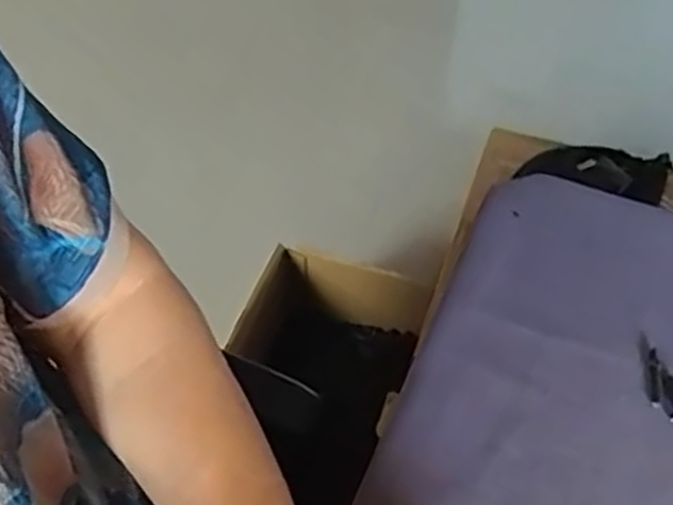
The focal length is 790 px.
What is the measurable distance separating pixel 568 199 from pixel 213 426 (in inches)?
11.84

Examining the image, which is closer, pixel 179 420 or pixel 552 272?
pixel 179 420

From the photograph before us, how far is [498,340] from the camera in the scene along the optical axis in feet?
1.496

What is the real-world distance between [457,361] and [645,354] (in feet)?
0.365

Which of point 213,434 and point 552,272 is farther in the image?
point 552,272

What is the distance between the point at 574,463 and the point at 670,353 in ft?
0.321

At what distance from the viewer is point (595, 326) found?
465 mm

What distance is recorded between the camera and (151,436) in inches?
14.04

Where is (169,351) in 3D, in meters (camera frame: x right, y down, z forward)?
(-0.077, 0.045, 0.366)

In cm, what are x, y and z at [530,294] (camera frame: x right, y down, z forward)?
(12.1, 2.6, 48.5)

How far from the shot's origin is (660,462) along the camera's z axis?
408mm

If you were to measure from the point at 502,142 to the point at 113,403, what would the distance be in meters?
0.788

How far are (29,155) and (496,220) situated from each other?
30.7 centimetres

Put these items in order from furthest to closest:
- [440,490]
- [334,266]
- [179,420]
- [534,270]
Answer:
[334,266], [534,270], [440,490], [179,420]

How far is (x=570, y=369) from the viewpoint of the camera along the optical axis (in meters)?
0.444

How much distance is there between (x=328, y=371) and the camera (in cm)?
88.1

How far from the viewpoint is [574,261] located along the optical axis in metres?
0.501

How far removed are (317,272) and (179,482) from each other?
647 mm

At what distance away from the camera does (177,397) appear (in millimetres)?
358

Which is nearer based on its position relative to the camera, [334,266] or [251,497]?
[251,497]

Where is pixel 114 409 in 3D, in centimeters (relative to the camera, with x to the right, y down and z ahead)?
(-10.1, 7.1, 36.2)

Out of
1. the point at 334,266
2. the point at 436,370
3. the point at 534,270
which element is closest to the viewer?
the point at 436,370

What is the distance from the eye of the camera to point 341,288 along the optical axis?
0.998 m
